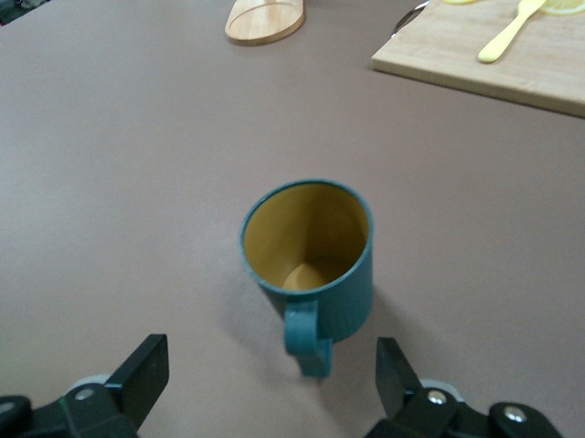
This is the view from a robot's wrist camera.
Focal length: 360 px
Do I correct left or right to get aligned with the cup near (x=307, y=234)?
right
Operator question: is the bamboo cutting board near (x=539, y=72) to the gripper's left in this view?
nope
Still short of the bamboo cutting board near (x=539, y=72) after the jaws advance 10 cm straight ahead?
yep
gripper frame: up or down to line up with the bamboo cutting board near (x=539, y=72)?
up
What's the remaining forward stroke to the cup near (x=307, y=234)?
around 11.9 cm
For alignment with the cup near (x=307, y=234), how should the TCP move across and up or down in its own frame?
2.0 cm to the right, 4.2 cm up
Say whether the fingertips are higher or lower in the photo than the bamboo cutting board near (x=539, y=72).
lower
